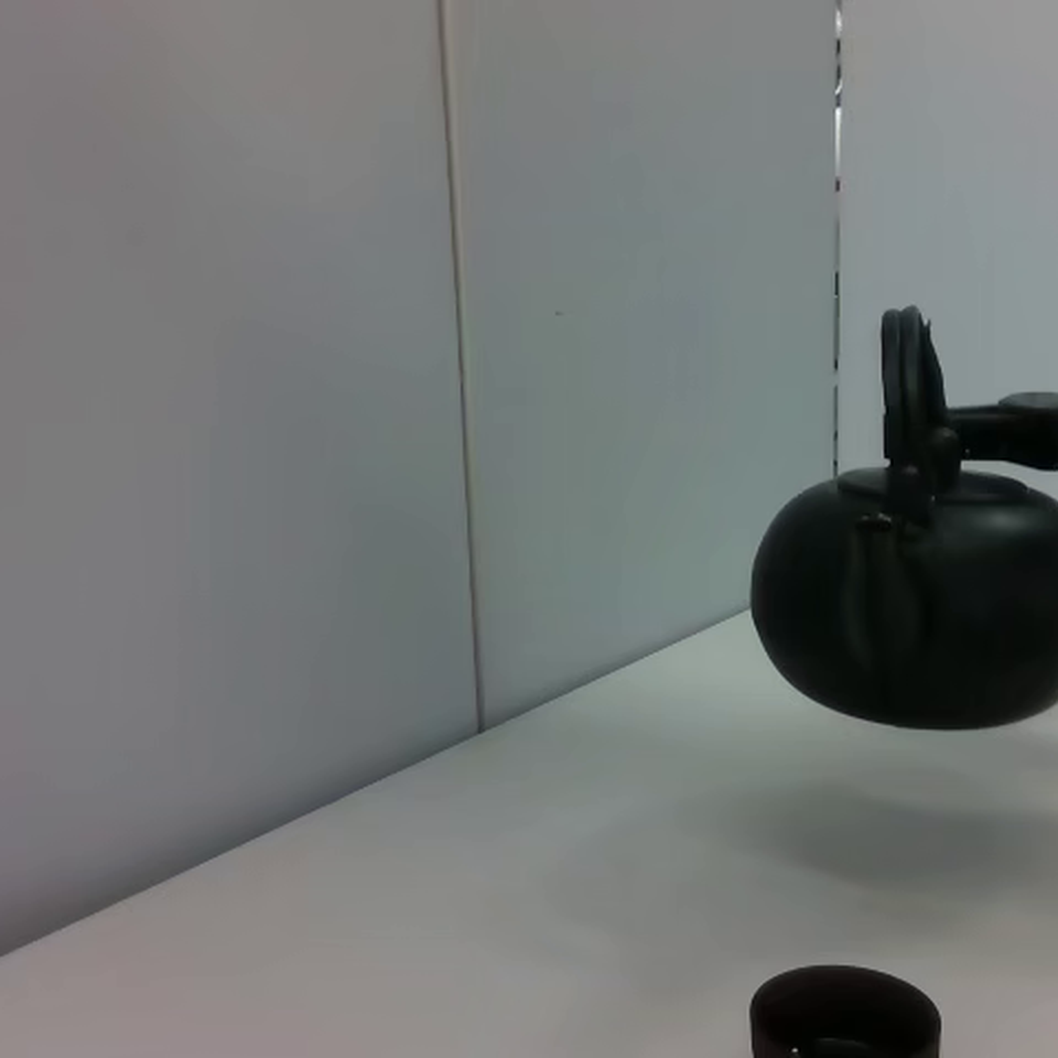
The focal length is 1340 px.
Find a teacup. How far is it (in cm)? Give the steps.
Pixel: (845, 1017)
Edges: (750, 1011), (937, 1011)
Size in pixels = 937 - 750 = 187 px
Physical size ≈ 5.1 cm
Depth = focal length · physical size / size in pixels = 1340 · 5.1 / 187 = 36.5 cm
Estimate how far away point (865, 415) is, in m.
0.984
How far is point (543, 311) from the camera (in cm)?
70.3
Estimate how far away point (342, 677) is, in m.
0.614
